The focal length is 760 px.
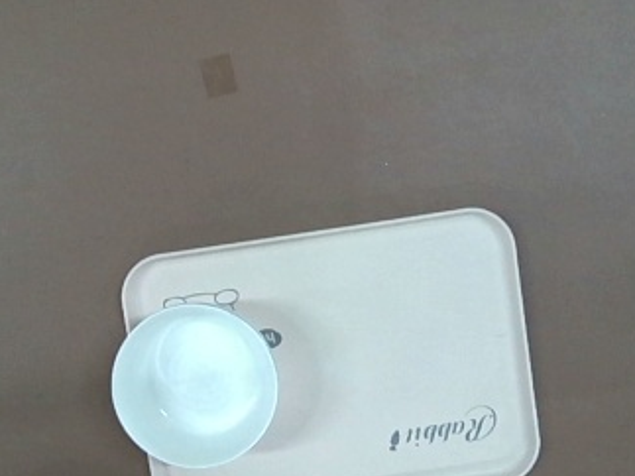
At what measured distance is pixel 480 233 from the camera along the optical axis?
59.5 centimetres

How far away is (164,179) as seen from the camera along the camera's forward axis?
0.59 metres

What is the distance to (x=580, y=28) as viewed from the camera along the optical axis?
0.59m

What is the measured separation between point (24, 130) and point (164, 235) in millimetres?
134

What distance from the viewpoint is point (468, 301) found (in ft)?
1.96

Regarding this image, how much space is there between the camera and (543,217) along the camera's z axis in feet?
1.96

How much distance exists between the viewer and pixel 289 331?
0.59 m

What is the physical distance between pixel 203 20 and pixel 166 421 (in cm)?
30.6

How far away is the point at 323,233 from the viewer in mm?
592

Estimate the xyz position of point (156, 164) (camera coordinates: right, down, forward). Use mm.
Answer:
(-125, -57, 588)

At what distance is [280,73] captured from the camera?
1.932 ft

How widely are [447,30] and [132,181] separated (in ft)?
0.88

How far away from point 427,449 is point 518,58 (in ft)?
1.02

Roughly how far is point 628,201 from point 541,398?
0.17 metres

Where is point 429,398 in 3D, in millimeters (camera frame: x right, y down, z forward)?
(88, 127, 599)

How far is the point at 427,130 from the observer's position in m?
0.59

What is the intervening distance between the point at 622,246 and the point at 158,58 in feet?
1.27

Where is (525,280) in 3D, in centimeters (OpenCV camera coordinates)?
(16.2, 3.3, 60.0)
